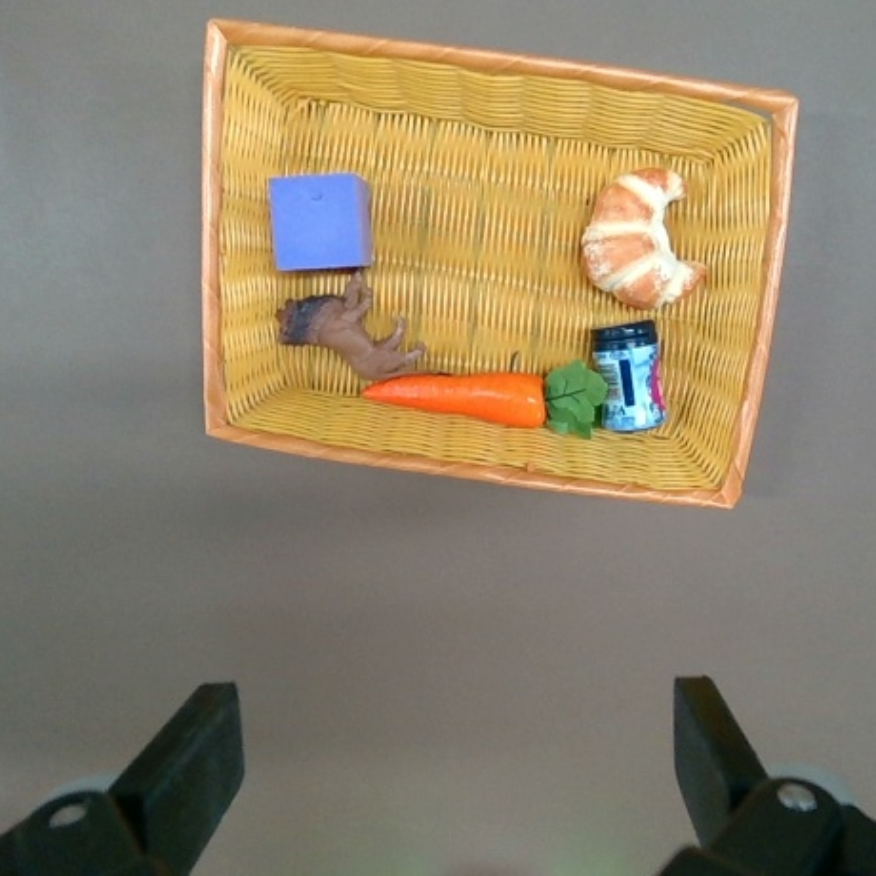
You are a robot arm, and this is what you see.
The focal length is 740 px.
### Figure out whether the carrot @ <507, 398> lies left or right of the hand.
right

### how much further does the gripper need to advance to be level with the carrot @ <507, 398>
15.2 in

